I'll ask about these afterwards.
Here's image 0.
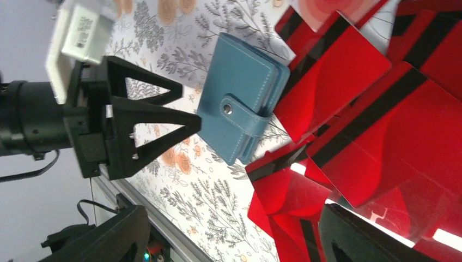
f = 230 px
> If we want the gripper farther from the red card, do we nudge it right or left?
left
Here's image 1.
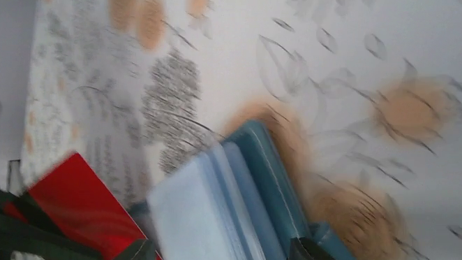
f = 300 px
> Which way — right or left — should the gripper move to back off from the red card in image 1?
right
